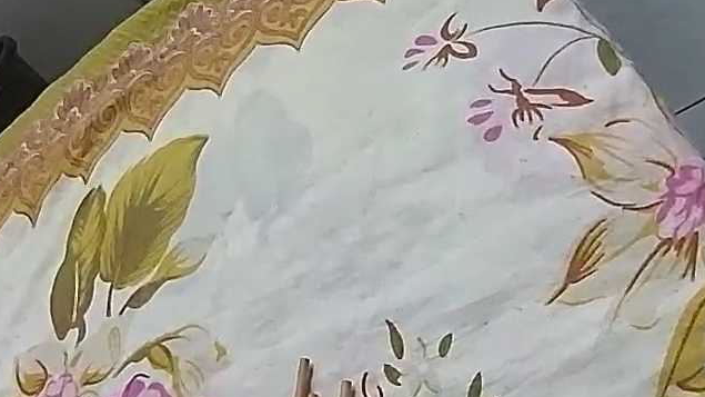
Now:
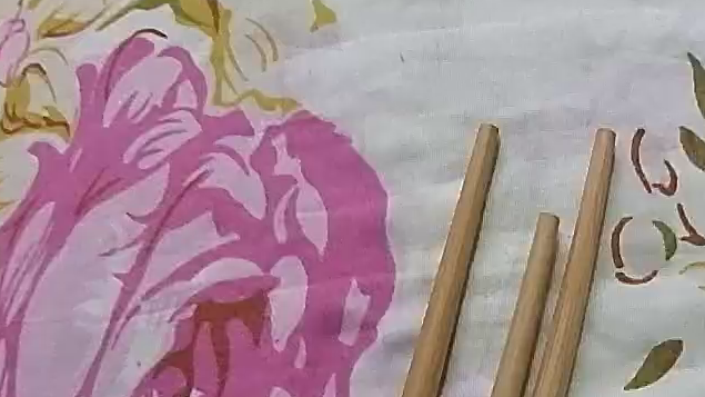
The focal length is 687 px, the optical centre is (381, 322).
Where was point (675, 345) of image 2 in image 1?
out of view
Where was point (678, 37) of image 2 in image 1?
[381, 312]
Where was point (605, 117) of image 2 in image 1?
[347, 372]
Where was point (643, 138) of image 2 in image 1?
[366, 378]
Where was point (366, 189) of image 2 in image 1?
out of view
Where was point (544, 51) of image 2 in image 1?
[318, 345]
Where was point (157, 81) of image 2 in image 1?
out of view
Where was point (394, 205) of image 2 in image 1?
out of view
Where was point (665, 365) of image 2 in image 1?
out of view
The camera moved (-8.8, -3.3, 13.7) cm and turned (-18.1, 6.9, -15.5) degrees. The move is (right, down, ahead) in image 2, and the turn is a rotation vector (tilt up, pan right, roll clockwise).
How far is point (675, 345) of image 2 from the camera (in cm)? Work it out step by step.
In image 1: out of view, so can't triangulate
Depth by eye ~ 12.2 cm
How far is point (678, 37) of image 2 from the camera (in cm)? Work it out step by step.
In image 1: (381, 312)
Lens distortion: too large to triangulate
Depth by eye ~ 13.6 cm
